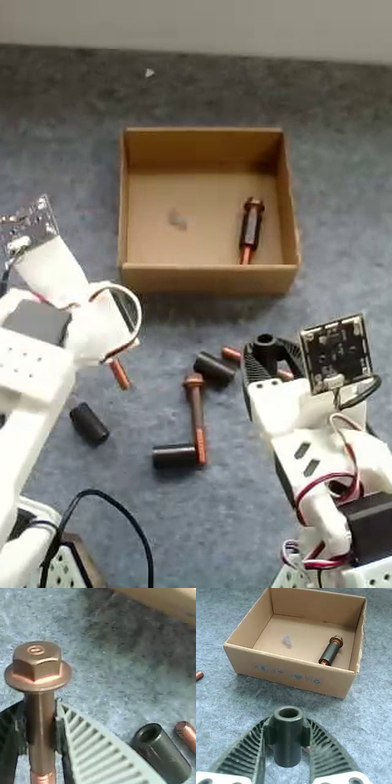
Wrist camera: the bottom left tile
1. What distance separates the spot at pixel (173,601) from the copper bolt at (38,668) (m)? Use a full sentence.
The real-world distance between the spot at pixel (173,601) and the copper bolt at (38,668) is approximately 0.078 m.
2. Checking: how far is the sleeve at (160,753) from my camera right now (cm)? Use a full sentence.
The estimated depth of the sleeve at (160,753) from the camera is 19.1 cm.
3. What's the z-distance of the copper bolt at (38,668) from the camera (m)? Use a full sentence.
The camera sees the copper bolt at (38,668) at a depth of 0.100 m.
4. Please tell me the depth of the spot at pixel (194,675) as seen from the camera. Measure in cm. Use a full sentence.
The spot at pixel (194,675) appears at a camera distance of 20.6 cm.
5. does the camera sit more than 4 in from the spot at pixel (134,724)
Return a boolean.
true
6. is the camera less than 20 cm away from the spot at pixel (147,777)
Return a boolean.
true
